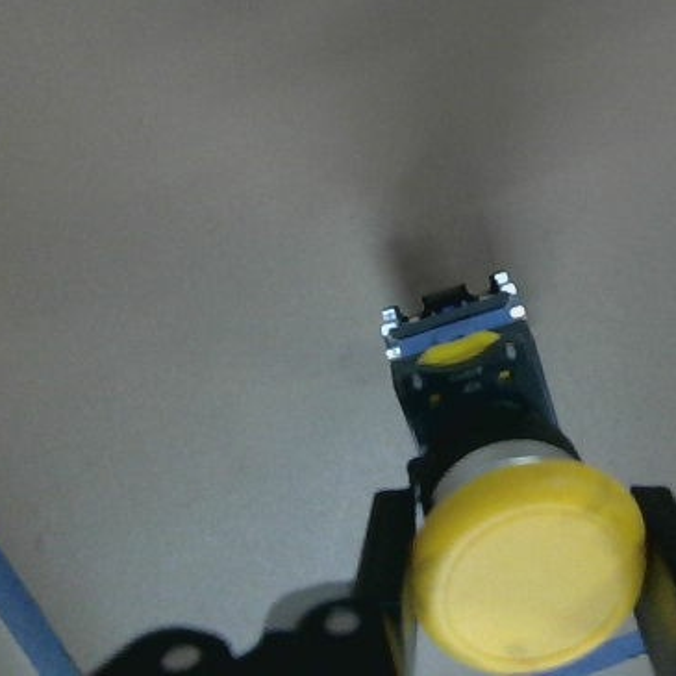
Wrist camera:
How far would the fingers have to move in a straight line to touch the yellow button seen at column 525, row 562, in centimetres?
Roughly 2.4cm.

